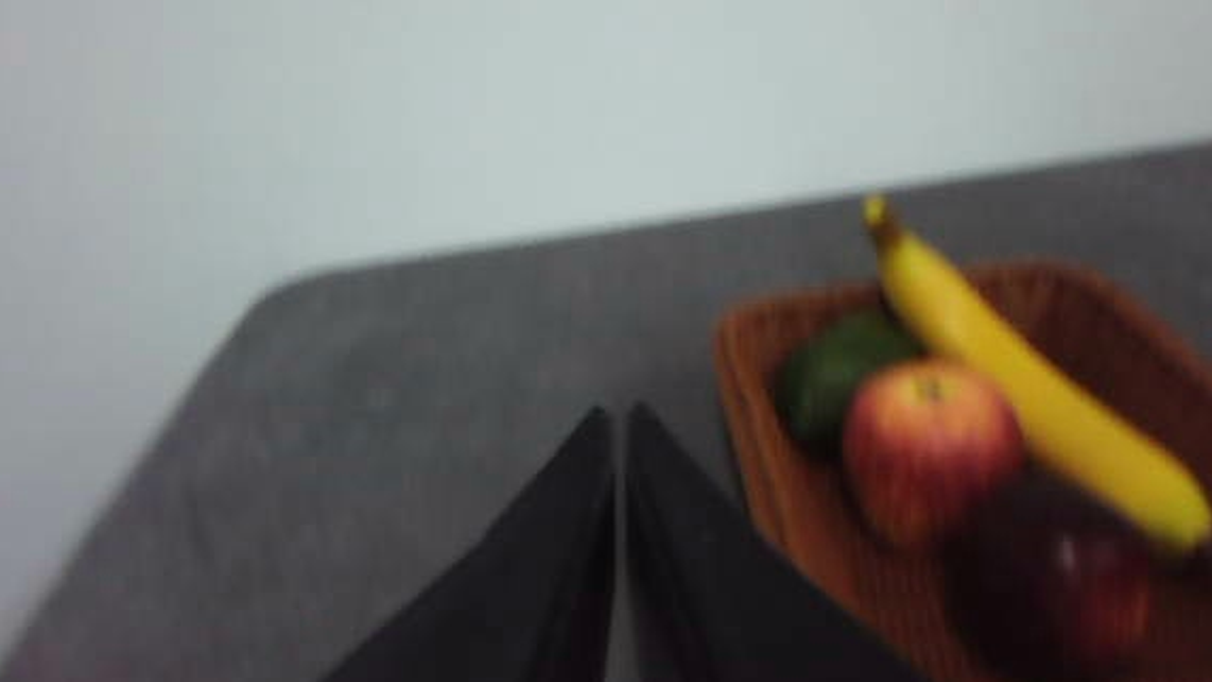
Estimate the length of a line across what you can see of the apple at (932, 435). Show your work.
Physical size ≈ 6.7 cm
Edges: (858, 497), (992, 385)
Apparent size = √((992 − 858)² + (497 − 385)²) = 175 px
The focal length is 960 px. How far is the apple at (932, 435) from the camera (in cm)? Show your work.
Distance = focal length × physical size ÷ apparent size = 960 × 6.7 ÷ 175 = 36.8 cm
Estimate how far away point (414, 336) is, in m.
0.651
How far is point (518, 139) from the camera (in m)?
0.736
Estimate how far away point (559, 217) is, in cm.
76.6
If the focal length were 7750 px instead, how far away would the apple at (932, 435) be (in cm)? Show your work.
Distance = focal length × physical size ÷ apparent size = 7750 × 6.7 ÷ 175 = 296.7 cm
